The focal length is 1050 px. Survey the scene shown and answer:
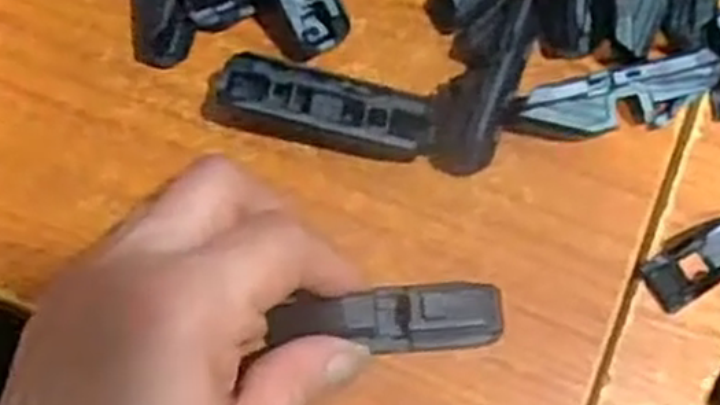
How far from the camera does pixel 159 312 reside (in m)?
0.278

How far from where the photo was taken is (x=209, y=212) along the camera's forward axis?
0.312m

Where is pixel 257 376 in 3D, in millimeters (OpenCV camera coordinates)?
(-30, 52, 311)

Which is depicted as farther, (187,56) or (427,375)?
(187,56)

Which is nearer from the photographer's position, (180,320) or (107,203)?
(180,320)

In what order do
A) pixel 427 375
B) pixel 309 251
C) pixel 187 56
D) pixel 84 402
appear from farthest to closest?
1. pixel 187 56
2. pixel 427 375
3. pixel 309 251
4. pixel 84 402

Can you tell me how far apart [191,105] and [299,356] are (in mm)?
108

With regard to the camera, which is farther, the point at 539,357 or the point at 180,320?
the point at 539,357

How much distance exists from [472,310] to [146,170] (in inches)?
4.87

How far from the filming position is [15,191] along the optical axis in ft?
1.197

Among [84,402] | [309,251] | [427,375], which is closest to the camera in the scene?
[84,402]

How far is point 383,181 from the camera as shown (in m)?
0.369

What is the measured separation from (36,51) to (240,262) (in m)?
0.143

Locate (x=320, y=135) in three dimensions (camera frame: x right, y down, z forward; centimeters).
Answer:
(-1.4, -2.3, 36.1)

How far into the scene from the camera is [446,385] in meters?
0.346

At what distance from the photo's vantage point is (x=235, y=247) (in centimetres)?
29.8

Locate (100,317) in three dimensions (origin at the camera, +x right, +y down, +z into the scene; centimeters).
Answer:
(-7.0, 3.1, 28.3)

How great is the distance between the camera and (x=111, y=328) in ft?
0.919

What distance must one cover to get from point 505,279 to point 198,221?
11.2 centimetres

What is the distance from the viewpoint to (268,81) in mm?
361

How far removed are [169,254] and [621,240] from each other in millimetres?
159

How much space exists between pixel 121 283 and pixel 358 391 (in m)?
0.094

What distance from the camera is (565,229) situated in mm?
364
